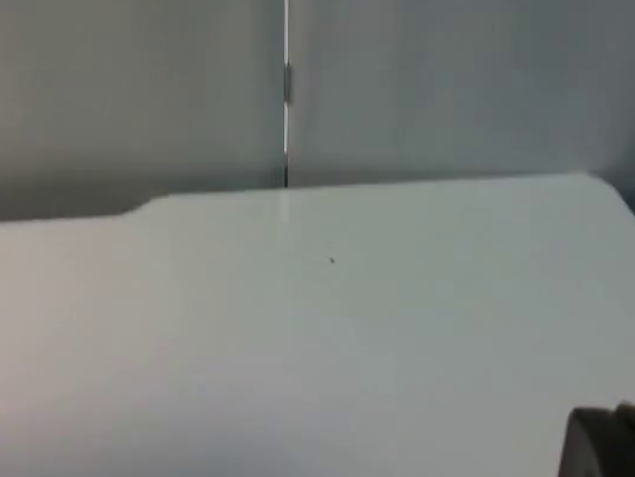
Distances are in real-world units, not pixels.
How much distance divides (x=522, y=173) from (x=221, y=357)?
0.42 metres

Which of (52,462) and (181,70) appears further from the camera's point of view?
(181,70)

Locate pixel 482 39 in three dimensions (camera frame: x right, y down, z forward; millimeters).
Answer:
(159, -192, 706)

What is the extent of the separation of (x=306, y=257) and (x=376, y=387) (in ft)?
0.55

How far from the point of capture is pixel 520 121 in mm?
776

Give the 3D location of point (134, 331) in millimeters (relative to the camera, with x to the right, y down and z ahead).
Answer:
(-155, 79, 621)

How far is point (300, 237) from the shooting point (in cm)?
72.4

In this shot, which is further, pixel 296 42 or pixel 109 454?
pixel 296 42

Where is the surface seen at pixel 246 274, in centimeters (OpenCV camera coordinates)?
(-6.6, 3.4, 68.1)

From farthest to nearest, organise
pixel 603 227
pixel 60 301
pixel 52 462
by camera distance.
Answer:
pixel 603 227
pixel 60 301
pixel 52 462

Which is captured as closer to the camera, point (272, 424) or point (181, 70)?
point (272, 424)

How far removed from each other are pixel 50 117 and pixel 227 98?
0.559ft

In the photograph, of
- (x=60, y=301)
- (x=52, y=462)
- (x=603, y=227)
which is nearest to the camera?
(x=52, y=462)

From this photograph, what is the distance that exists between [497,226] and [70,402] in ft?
1.44

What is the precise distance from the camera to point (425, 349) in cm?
61.3

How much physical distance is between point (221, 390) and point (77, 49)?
0.34 m

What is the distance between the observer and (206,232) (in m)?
0.73

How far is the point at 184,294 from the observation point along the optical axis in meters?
0.66

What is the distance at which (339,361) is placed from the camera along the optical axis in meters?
0.60

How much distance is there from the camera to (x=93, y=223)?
2.405ft

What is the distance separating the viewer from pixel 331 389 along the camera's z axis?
1.894 ft

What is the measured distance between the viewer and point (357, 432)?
1.790 ft

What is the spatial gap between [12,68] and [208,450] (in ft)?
1.30
